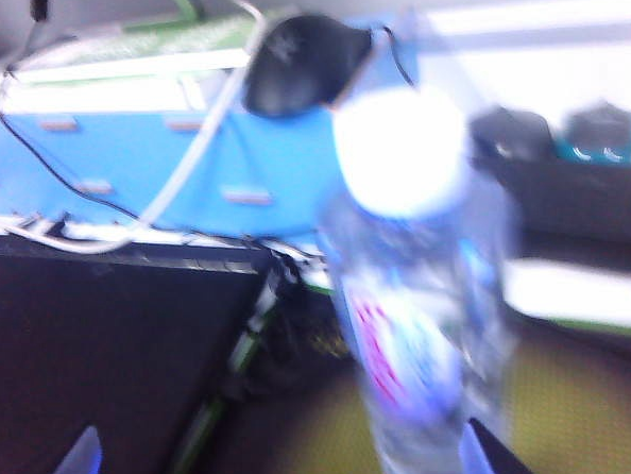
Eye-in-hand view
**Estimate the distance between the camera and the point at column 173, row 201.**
38.9 cm

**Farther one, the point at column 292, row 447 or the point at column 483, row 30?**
the point at column 483, row 30

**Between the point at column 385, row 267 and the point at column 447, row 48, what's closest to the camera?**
the point at column 385, row 267

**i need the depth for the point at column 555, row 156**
35.7 cm

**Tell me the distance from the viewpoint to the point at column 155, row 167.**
37.3 cm

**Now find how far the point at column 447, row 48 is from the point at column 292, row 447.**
35.6 cm

